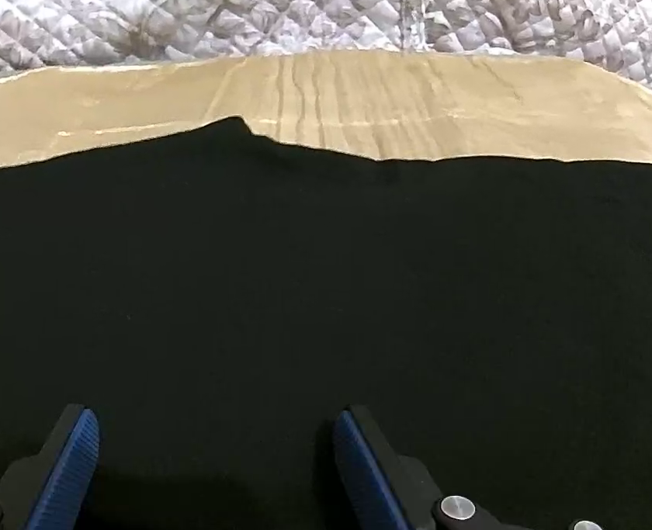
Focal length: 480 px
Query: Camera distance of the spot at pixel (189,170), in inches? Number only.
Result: 8.8
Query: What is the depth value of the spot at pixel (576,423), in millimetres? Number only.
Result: 123
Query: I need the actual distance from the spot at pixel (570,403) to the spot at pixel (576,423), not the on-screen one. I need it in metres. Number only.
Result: 0.007
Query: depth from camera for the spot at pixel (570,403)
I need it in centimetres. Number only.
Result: 12.7
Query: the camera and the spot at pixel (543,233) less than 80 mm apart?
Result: No
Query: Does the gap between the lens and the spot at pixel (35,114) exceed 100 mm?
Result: Yes
